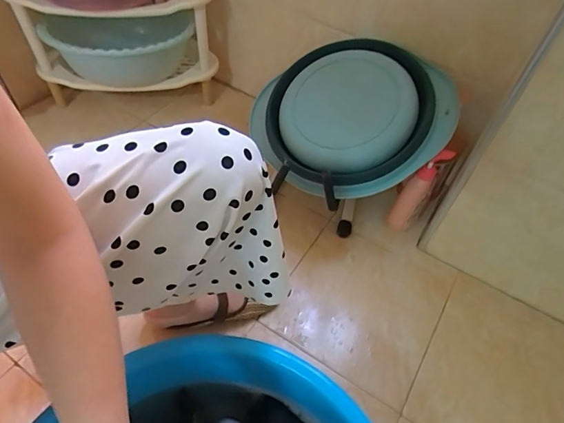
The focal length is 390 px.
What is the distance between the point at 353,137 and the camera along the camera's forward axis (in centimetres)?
73.8

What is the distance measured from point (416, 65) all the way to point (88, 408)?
76.0cm

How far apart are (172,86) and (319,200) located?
0.514m

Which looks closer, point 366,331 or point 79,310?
point 79,310

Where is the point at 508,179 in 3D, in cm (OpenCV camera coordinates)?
(38.0, -5.4, 65.1)

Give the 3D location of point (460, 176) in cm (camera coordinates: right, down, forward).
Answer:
(33.8, -6.7, 73.3)

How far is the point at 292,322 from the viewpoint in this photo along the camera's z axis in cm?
74.7

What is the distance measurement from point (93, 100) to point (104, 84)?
12.3 cm

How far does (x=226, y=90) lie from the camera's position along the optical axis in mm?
1196

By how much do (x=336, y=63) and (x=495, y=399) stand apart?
0.705 meters

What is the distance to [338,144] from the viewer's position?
29.22 inches

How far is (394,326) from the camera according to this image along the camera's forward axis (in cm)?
74.8

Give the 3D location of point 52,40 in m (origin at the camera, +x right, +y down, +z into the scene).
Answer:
(-0.515, -0.383, 0.868)

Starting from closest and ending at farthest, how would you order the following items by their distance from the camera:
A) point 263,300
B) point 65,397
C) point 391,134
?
point 65,397, point 263,300, point 391,134

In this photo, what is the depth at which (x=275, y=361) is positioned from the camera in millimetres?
541

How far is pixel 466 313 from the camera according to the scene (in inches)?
30.66

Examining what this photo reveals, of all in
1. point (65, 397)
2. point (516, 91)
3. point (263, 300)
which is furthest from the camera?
point (516, 91)

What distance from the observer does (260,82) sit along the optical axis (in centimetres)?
114.5

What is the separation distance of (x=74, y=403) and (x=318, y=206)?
69.3 cm

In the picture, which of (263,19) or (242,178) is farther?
(263,19)

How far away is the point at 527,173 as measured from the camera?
62.5cm

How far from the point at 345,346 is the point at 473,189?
369 millimetres

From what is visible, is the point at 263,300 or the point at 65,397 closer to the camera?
the point at 65,397
